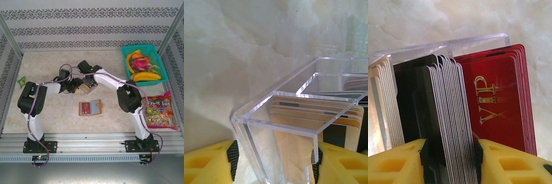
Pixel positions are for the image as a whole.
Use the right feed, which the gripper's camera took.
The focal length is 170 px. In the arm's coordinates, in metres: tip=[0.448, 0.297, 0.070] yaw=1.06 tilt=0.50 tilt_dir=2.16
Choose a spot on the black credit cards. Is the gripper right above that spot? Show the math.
Black credit cards: pixel (415, 104)
Spot straight below the gripper: (452, 147)
Error right in the image ~ -0.020 m
Error up in the image ~ 0.025 m
Image right, in the arm's axes = (cos(yaw), sin(yaw)) = (cos(1.06), sin(1.06)) = (0.489, 0.872)
Image up, in the arm's axes = (-sin(yaw), cos(yaw)) = (-0.872, 0.489)
Move = error right * image right + error up * image up = -0.020 * (0.489, 0.872) + 0.025 * (-0.872, 0.489) = (-0.032, -0.005) m
Target = tip + move = (0.448, 0.297) + (-0.032, -0.005) = (0.416, 0.292) m
Length of the move = sqrt((-0.032)**2 + (-0.005)**2) = 0.032 m
Lined up (within 0.02 m)? 0.032 >= 0.02, so no
